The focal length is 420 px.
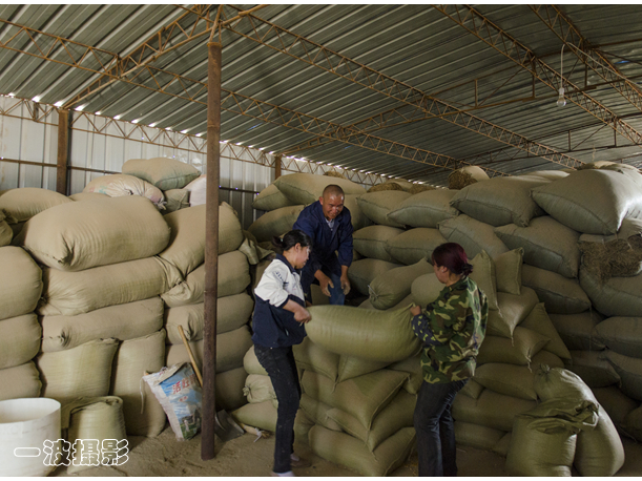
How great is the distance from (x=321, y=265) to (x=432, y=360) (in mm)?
1292

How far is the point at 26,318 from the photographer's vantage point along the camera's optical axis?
8.17 feet

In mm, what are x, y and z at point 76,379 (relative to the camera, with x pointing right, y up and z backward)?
(-1499, -852, -2584)

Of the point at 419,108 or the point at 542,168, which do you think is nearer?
the point at 419,108

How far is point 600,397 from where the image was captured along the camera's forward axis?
9.17 ft

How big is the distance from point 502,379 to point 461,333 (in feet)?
2.87

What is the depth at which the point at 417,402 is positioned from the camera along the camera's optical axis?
214 centimetres

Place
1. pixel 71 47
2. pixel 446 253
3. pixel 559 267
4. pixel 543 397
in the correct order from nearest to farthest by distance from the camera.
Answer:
1. pixel 446 253
2. pixel 543 397
3. pixel 559 267
4. pixel 71 47

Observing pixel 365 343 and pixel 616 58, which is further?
pixel 616 58

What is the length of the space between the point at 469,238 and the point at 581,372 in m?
1.18

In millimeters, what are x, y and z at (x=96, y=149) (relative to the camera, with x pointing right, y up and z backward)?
(-4502, 1820, -8451)

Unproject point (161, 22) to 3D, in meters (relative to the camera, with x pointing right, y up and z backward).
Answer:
(-2.09, 2.85, -5.51)

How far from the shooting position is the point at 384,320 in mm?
2412

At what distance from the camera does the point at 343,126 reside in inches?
401

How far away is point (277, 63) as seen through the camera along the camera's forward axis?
6759mm

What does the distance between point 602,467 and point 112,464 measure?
8.96ft

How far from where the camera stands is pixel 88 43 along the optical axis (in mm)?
5856

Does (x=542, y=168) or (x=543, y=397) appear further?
(x=542, y=168)

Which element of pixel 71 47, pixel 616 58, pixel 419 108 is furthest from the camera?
pixel 419 108

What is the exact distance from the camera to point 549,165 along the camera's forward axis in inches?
631

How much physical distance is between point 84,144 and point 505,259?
829cm

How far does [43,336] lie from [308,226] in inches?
70.1

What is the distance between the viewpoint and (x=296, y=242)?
2301mm
